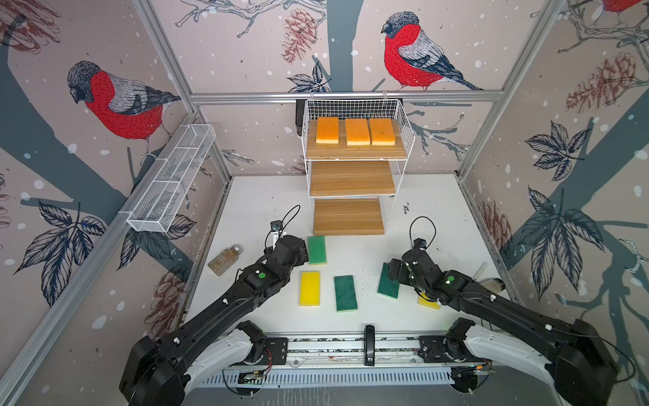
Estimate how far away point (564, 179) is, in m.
0.699
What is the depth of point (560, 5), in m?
0.719
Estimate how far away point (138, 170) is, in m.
0.735
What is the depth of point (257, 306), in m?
0.542
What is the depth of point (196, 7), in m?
0.752
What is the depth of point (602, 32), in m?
0.599
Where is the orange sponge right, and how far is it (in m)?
(382, 133), 0.747 m
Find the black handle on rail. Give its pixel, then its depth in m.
(369, 332), 0.750 m
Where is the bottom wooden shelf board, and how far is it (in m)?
(332, 217), 1.060 m
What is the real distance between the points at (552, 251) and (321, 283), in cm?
73.6
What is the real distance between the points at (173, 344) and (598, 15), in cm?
118.6
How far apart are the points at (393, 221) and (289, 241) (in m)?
0.581
